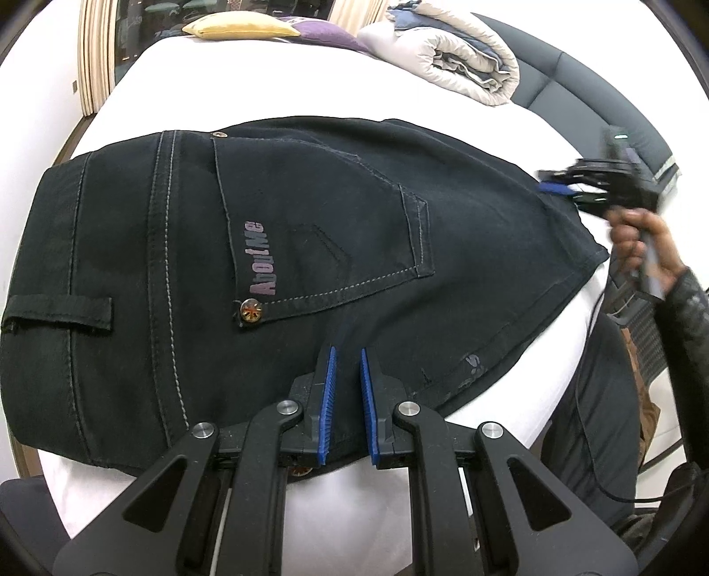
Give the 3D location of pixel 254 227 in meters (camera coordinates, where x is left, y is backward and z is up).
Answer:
(0.055, -0.155, 0.038)

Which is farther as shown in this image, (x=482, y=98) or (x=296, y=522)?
(x=482, y=98)

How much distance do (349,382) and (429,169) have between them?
0.672 feet

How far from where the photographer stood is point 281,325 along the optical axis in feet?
0.482

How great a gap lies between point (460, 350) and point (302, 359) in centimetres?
10.2

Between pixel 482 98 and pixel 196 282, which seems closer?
pixel 196 282

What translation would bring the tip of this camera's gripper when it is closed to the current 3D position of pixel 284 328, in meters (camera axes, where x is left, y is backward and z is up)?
(0.034, -0.016, 0.014)

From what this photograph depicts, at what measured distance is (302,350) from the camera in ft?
0.477

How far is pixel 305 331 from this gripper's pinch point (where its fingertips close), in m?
0.032

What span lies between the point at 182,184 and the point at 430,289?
0.576 feet

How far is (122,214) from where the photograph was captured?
0.109 meters

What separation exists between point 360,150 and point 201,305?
187 millimetres

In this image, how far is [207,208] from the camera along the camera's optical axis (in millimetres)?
141

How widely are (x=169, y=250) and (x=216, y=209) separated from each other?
0.039 metres

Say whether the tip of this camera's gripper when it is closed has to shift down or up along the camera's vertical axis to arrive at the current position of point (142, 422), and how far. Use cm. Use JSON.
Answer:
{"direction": "down", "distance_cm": 2.6}

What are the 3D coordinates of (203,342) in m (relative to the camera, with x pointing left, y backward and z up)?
(0.072, -0.123, -0.026)

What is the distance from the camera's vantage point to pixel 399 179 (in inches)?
8.62

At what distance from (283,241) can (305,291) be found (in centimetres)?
3.4

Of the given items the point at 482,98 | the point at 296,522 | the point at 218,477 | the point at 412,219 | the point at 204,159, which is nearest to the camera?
the point at 218,477

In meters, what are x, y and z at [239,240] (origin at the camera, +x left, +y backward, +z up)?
(0.062, -0.147, 0.028)

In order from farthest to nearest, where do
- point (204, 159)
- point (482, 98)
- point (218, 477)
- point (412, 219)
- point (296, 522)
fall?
point (482, 98) → point (412, 219) → point (204, 159) → point (296, 522) → point (218, 477)

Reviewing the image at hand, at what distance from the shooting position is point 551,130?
1022 mm

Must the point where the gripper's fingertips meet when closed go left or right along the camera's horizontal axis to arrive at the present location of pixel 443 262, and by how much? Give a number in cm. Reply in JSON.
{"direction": "right", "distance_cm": 7.2}

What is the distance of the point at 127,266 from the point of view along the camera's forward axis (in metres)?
0.106

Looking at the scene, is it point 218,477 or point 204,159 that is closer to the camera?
point 218,477

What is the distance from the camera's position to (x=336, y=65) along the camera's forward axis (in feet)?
1.762

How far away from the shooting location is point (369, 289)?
169 mm
